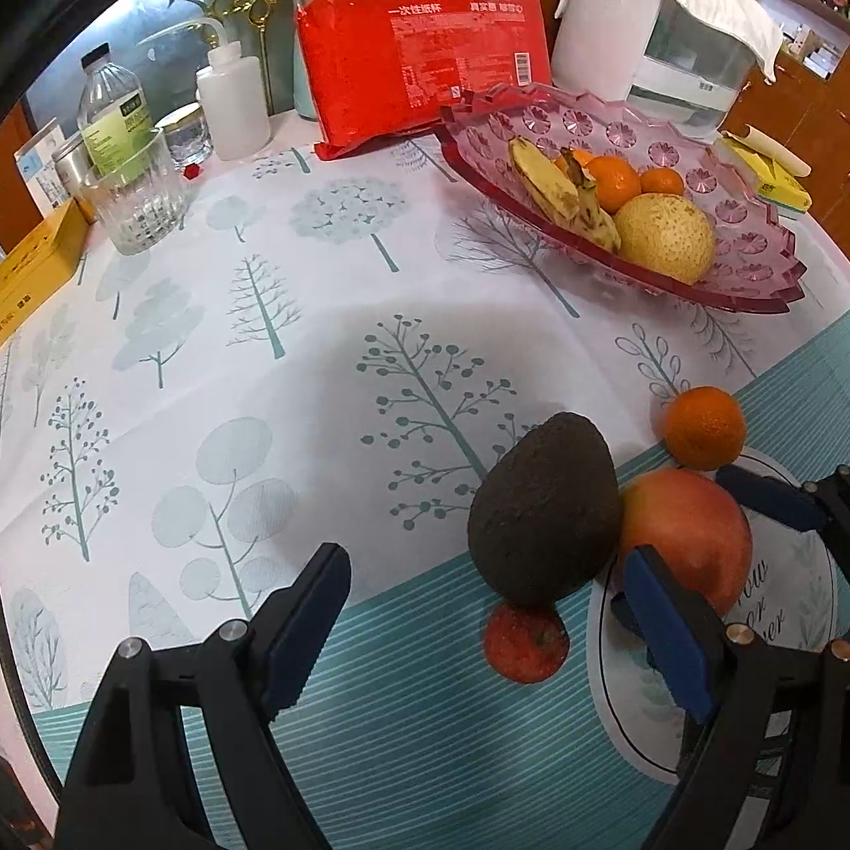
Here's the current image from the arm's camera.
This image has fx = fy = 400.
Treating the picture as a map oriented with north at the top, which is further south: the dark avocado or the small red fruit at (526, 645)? The small red fruit.
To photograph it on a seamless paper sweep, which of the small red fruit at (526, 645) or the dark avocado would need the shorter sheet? The small red fruit.
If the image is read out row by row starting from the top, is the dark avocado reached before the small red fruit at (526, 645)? Yes.
